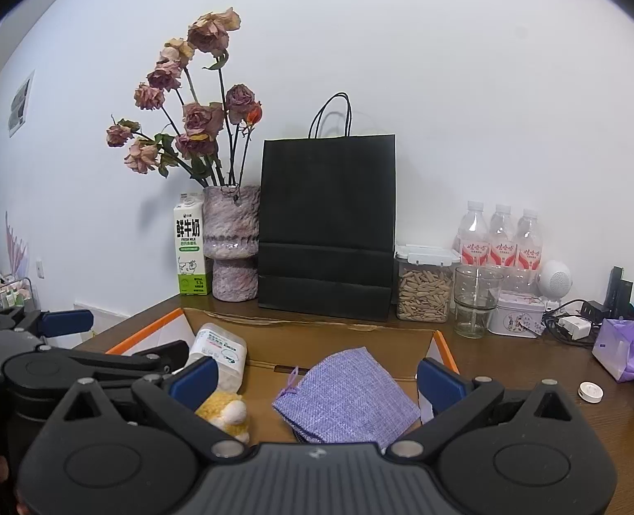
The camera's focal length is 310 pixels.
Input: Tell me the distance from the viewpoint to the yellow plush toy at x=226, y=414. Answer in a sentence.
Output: Seen from the camera, the yellow plush toy at x=226, y=414 lies at a depth of 8.5 inches.
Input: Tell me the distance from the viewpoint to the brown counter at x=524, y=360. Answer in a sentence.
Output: Seen from the camera, the brown counter at x=524, y=360 lies at a depth of 14.8 inches.
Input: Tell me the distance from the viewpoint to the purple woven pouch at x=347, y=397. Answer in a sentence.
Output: Seen from the camera, the purple woven pouch at x=347, y=397 lies at a depth of 9.2 inches.
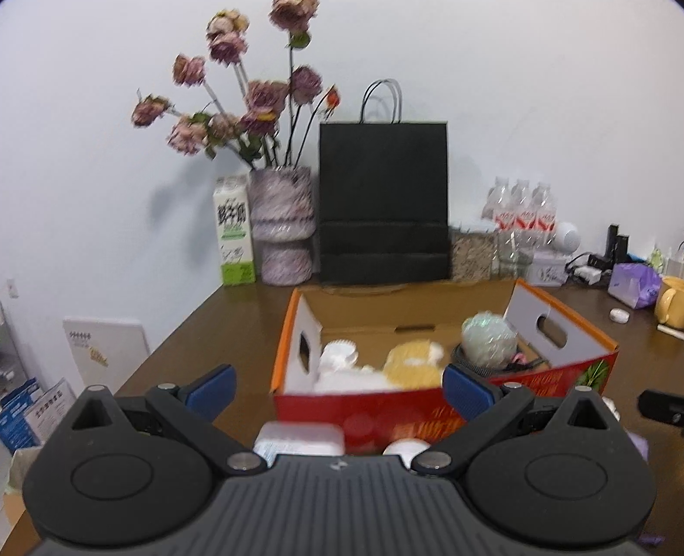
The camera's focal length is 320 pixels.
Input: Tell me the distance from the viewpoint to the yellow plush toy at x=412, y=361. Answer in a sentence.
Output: Seen from the camera, the yellow plush toy at x=412, y=361 lies at a depth of 11.3 inches.
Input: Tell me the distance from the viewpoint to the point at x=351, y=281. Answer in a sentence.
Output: Seen from the camera, the point at x=351, y=281 lies at a depth of 26.5 inches.
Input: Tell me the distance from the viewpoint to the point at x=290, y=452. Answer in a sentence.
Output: Seen from the camera, the point at x=290, y=452 lies at a depth of 7.9 inches.
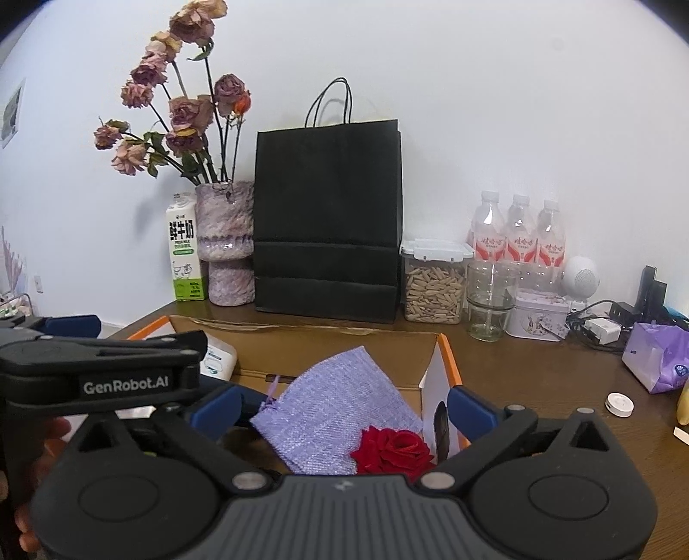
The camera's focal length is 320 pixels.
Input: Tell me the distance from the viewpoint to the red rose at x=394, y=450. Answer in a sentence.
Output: Seen from the camera, the red rose at x=394, y=450 lies at a depth of 7.5 inches.
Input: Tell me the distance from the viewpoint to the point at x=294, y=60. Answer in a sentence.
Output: Seen from the camera, the point at x=294, y=60 lies at a depth of 20.6 inches.
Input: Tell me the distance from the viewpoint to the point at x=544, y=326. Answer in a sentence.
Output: Seen from the camera, the point at x=544, y=326 lies at a depth of 18.0 inches.
